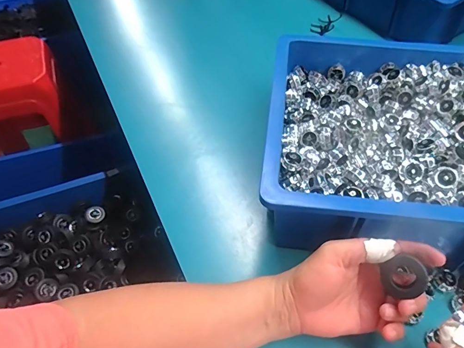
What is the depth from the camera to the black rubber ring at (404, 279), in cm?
30.3
